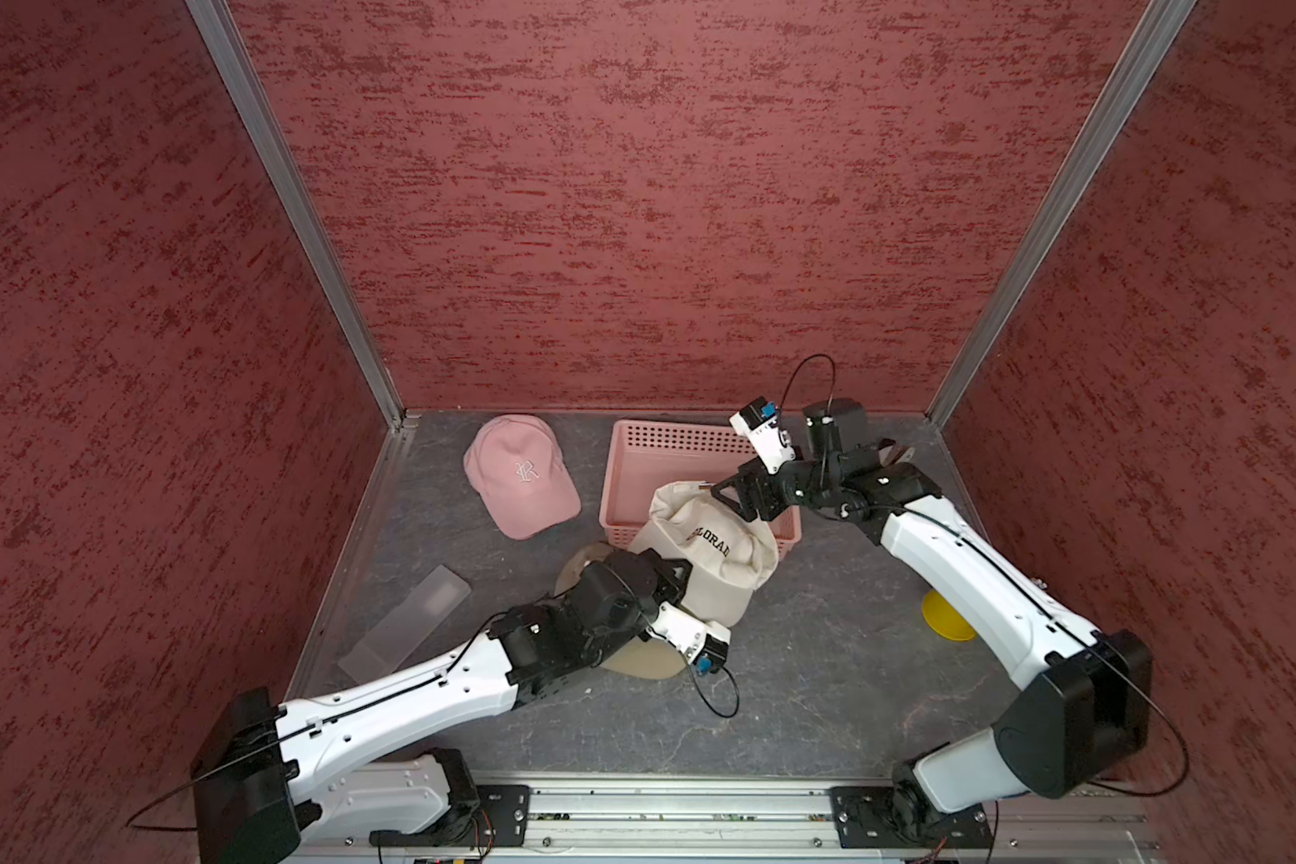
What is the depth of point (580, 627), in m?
0.548
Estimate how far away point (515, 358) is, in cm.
116.3
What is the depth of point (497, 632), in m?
0.532
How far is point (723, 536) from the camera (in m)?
0.780
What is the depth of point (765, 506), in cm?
71.1
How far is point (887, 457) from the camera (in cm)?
112.3
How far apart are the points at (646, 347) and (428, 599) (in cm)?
61.8
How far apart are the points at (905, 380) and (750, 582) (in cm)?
68.2
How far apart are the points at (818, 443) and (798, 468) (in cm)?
5.8
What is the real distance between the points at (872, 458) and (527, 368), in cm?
75.7
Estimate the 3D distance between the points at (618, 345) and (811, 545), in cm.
53.3
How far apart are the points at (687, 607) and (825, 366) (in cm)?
70.2
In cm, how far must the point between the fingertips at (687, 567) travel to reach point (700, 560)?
2.0
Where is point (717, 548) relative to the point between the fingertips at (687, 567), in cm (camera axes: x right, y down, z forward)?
4.2, -2.1, 2.6
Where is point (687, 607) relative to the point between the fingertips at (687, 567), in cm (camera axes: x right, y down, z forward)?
-0.5, 3.9, -5.1
